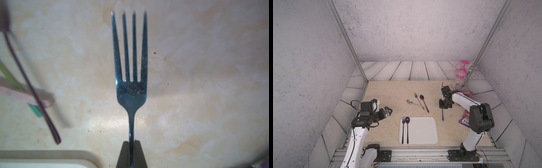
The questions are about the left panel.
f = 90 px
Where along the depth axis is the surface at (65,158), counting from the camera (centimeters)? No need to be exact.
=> 17
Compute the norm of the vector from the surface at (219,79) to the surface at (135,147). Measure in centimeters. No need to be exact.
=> 12
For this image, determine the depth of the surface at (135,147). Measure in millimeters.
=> 78
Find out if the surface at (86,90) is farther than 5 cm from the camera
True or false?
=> True
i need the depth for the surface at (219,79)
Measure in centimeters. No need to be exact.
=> 12
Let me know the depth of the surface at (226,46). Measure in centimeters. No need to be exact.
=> 11
